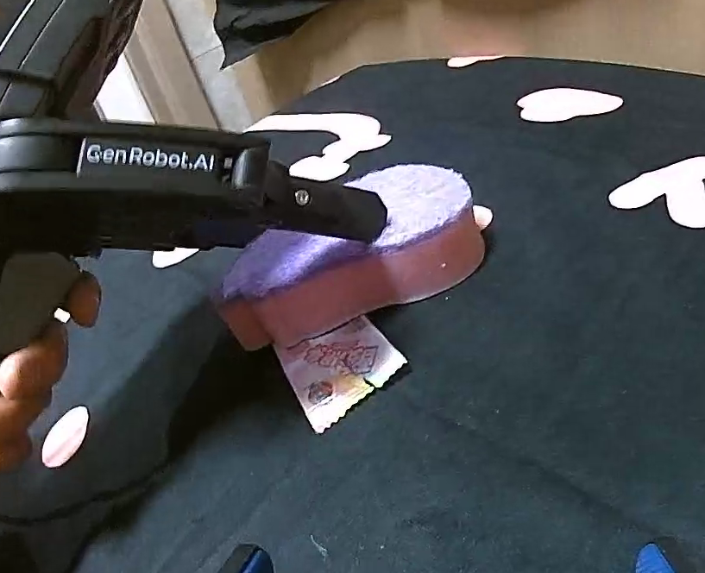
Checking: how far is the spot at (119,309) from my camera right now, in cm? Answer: About 33.6cm
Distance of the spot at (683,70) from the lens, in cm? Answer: About 33.0cm
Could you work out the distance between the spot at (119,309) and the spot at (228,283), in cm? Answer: About 16.4cm
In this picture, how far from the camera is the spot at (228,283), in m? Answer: About 0.213m
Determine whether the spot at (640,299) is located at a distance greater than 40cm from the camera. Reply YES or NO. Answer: NO
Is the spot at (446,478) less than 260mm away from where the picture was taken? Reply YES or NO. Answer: YES
